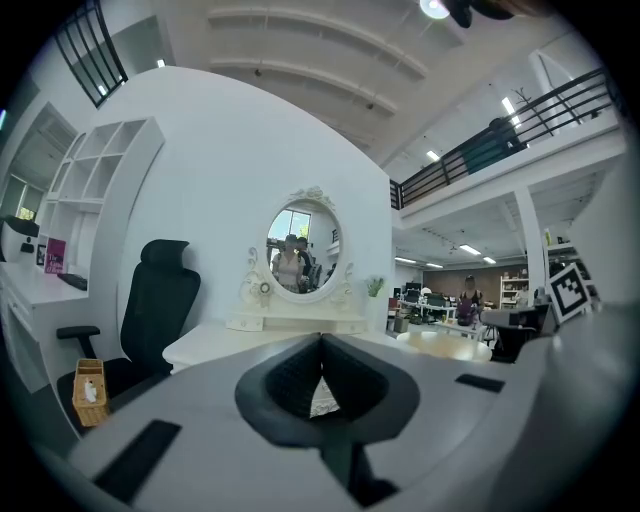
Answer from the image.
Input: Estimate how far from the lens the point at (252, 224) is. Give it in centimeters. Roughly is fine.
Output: 82
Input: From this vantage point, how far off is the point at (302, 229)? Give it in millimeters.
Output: 935
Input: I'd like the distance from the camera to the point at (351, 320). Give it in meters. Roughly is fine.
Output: 0.78
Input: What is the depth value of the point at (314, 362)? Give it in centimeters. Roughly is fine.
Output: 9
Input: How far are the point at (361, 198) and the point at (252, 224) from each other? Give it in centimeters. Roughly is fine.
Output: 81
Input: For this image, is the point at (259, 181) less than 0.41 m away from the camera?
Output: no
